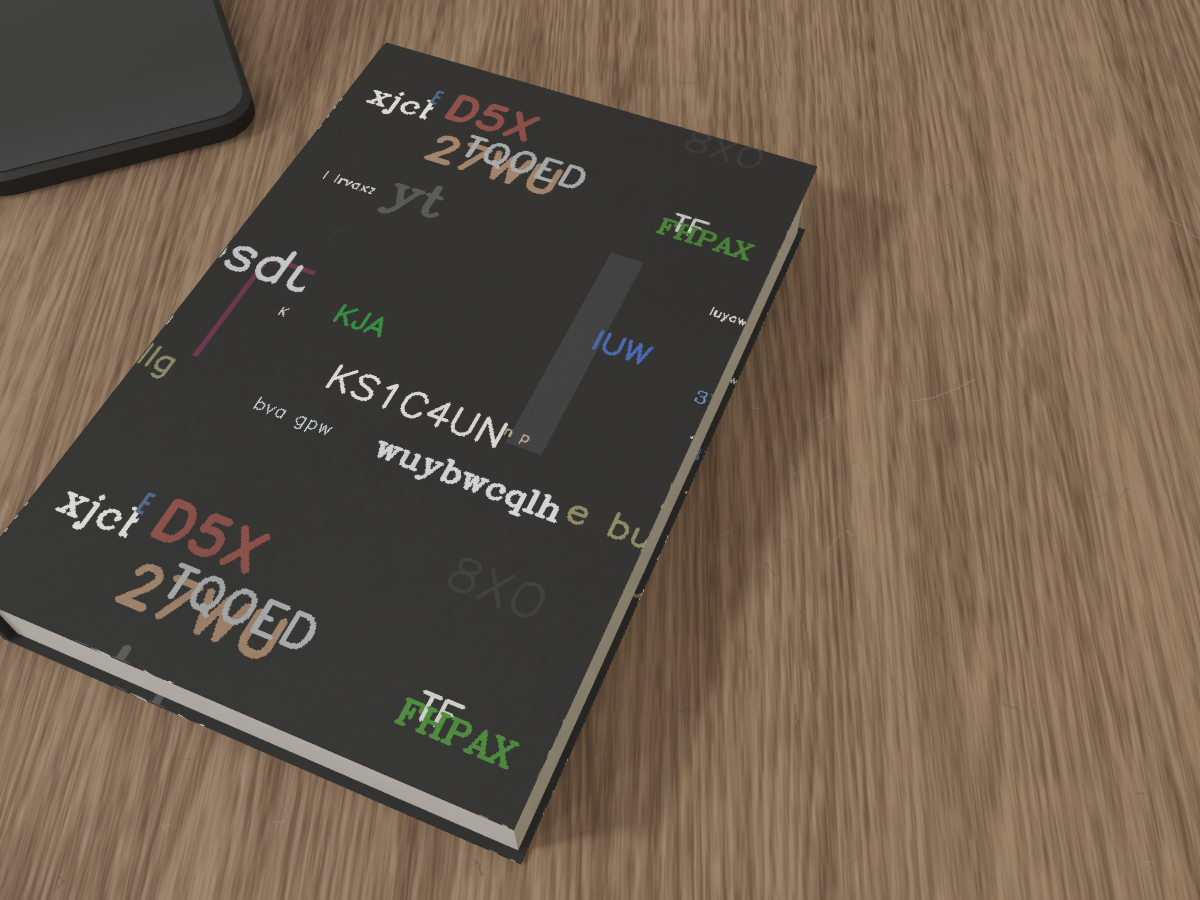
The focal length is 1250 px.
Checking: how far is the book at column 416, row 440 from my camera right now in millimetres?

Around 264 millimetres

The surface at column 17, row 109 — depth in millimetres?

Around 341 millimetres

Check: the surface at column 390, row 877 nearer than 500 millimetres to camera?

Yes

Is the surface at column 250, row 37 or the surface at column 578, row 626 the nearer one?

The surface at column 578, row 626

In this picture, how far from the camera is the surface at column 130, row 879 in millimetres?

Around 238 millimetres

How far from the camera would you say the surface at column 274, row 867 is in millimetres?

Around 239 millimetres

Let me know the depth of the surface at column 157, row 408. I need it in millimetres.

Around 268 millimetres

